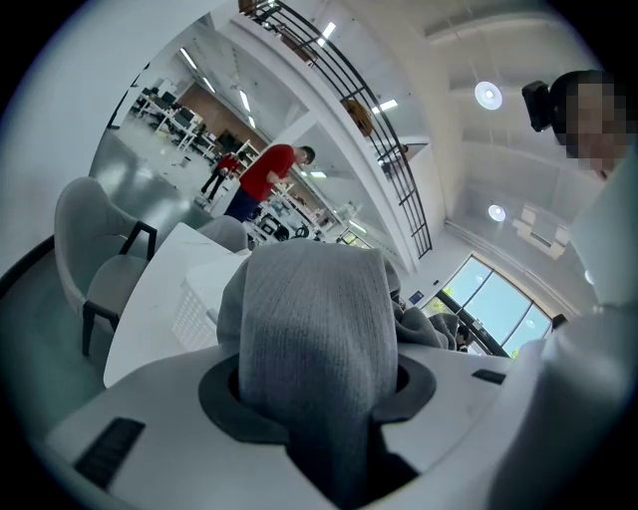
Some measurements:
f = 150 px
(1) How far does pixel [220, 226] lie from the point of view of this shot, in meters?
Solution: 0.953 meters
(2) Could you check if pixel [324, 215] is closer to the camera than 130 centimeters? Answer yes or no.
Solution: no
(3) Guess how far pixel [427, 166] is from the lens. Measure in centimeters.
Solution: 336.2 centimeters
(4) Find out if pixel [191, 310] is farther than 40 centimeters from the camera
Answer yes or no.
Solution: no
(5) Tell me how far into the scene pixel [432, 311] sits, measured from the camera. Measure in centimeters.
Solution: 424.2 centimeters
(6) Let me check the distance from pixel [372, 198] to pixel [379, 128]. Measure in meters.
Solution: 1.680 meters
